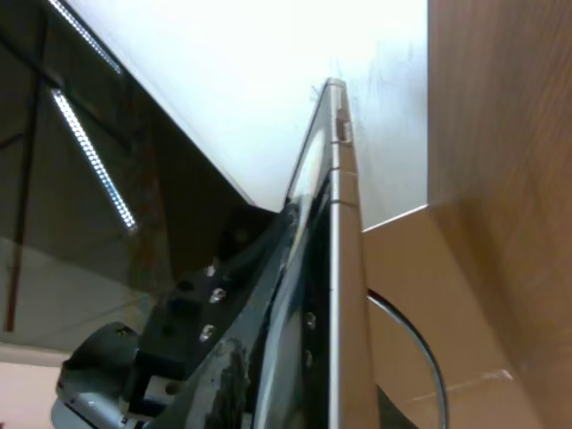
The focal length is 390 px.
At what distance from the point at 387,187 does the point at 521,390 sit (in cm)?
49.0

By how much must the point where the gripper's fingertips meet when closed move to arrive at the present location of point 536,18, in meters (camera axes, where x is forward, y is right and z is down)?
(0.204, 0.196, -0.188)

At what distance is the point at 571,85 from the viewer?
0.954 feet

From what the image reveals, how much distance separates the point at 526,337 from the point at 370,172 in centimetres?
40.2

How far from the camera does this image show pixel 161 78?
501 millimetres

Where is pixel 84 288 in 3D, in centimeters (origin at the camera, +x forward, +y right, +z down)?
(178.4, -93.6, 34.5)

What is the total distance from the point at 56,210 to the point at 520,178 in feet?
5.98

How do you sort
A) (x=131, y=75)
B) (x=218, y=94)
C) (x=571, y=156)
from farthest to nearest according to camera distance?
(x=218, y=94)
(x=131, y=75)
(x=571, y=156)

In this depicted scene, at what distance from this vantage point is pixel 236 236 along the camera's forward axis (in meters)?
0.24

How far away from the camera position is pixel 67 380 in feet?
0.76

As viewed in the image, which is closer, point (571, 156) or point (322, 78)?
point (571, 156)

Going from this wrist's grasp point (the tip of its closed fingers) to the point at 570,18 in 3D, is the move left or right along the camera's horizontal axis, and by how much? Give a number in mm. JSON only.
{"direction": "right", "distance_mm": 198}

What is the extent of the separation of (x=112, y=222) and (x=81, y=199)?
0.19 meters

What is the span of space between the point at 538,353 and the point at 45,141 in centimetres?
188.8

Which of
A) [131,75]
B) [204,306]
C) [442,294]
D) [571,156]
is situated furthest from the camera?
[442,294]

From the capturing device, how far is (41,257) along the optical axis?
164.9cm

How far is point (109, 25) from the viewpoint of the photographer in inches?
16.73

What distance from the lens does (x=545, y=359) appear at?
0.58 meters

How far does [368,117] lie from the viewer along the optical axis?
2.147 feet

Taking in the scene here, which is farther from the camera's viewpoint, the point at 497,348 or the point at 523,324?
the point at 497,348

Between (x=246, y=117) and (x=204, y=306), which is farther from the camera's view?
(x=246, y=117)

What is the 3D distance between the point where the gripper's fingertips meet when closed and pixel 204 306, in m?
0.10

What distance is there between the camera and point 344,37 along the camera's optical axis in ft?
1.67

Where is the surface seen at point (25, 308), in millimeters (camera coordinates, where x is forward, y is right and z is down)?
(1583, -1074, 386)

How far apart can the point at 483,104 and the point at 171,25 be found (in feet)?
1.23

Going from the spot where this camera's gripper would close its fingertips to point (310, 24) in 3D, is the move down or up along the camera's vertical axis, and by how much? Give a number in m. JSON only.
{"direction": "up", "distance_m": 0.272}

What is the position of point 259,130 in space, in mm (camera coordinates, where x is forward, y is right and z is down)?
(625, -43, -136)
